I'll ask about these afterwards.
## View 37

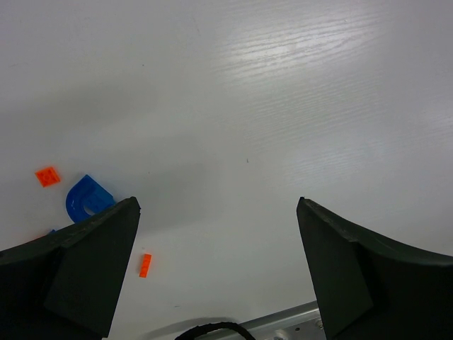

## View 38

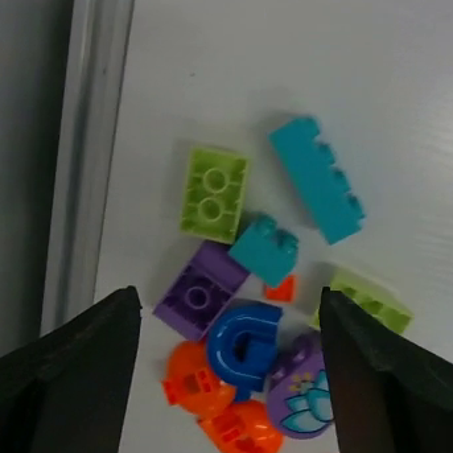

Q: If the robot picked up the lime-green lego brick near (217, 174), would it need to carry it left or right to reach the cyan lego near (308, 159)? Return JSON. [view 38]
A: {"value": "right"}
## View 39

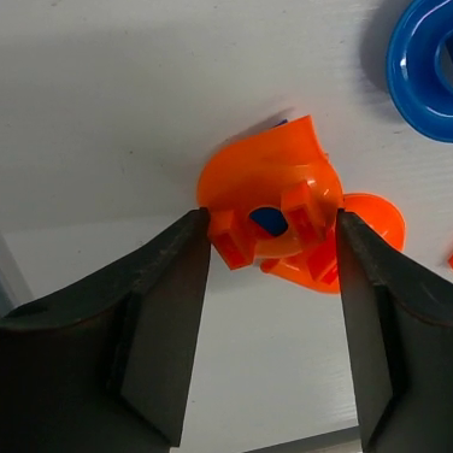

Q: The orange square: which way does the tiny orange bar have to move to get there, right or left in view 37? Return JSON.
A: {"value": "left"}
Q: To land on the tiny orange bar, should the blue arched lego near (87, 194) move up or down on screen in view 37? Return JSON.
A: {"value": "down"}
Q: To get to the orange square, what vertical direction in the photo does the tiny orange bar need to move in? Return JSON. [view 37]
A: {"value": "up"}
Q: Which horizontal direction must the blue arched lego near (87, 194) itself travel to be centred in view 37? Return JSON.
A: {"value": "right"}
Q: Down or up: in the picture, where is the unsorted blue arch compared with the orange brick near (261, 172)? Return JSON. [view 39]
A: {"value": "up"}
